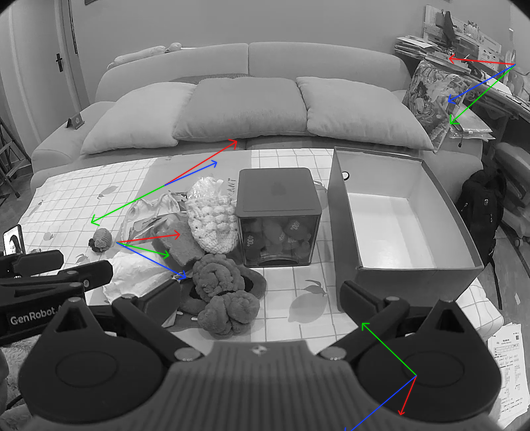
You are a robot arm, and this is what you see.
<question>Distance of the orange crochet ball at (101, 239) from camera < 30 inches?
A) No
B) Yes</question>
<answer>B)</answer>
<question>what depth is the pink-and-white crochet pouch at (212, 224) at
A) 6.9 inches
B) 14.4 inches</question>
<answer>B)</answer>
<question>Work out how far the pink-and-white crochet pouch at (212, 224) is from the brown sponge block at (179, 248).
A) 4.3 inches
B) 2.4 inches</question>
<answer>B)</answer>
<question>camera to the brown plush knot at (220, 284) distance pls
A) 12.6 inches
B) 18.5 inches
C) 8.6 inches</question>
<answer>A)</answer>
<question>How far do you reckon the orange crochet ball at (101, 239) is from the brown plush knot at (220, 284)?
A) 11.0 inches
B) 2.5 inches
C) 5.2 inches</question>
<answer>A)</answer>
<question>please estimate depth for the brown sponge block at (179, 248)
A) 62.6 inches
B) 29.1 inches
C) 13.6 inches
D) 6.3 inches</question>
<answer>C)</answer>
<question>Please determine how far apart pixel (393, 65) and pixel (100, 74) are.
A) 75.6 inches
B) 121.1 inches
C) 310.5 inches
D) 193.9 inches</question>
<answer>A)</answer>
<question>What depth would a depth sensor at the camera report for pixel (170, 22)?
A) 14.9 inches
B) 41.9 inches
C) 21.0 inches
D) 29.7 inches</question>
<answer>B)</answer>
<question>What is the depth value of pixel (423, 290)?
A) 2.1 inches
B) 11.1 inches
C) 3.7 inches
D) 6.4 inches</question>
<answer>B)</answer>
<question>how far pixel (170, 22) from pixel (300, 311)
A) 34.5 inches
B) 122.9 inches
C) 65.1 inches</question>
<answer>C)</answer>
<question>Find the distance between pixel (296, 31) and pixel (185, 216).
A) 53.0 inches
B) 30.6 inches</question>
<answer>A)</answer>
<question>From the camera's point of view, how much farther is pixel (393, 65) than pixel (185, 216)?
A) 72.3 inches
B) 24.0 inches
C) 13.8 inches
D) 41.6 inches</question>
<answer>B)</answer>
